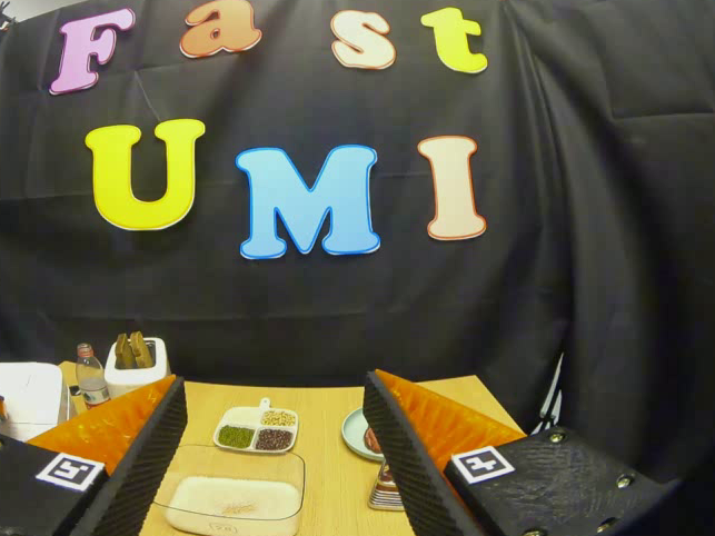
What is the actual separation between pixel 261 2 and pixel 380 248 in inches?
34.24

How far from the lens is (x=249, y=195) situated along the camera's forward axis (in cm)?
79.8

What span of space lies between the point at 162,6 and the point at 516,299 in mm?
1404

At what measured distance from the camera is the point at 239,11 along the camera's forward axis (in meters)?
0.727

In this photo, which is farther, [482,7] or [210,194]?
[482,7]

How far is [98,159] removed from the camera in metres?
0.684

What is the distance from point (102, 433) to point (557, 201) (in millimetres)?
1073

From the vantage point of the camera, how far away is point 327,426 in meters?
0.648

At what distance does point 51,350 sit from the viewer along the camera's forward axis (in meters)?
0.751

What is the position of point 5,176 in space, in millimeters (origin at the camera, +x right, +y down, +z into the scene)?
(-970, -270, 602)

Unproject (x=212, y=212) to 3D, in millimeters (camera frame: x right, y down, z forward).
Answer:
(-339, -146, 786)

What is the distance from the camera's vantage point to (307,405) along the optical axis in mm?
718

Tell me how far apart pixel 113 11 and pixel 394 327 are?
1.341 meters

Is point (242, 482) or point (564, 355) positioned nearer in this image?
point (242, 482)

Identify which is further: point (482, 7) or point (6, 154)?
point (482, 7)

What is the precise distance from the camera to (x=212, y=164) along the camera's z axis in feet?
2.531

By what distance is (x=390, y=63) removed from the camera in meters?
0.845

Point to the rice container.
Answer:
(235,504)
